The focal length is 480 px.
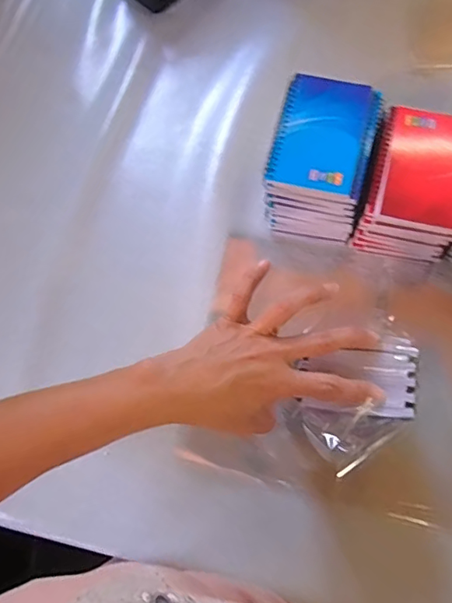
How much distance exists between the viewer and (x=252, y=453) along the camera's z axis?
1.606 feet

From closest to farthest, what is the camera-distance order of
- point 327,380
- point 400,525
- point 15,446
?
point 15,446, point 327,380, point 400,525

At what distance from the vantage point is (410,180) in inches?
18.00

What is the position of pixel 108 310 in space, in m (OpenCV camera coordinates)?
(-0.140, 0.010, 0.580)

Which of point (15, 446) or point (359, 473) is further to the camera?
point (359, 473)

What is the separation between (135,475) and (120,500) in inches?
1.07

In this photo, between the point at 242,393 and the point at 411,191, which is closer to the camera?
the point at 242,393

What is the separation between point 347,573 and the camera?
0.456 metres

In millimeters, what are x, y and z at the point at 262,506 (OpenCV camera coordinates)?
(37, 204, 484)

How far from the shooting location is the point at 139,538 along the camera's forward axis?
0.474 m

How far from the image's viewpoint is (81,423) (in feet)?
1.056

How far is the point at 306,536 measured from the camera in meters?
0.473

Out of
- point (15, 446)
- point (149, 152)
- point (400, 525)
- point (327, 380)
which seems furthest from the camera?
point (149, 152)

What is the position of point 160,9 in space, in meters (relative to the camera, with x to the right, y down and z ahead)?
(-0.087, -0.389, 0.641)

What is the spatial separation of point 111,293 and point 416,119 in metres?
0.387

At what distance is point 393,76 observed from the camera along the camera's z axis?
22.98 inches

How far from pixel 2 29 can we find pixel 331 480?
0.703 meters

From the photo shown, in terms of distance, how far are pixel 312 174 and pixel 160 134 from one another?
217 mm

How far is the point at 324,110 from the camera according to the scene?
1.556 feet

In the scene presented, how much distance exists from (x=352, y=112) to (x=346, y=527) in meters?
0.406

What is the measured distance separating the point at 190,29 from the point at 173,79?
104mm

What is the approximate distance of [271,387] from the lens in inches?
13.52

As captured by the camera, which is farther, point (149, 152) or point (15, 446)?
point (149, 152)
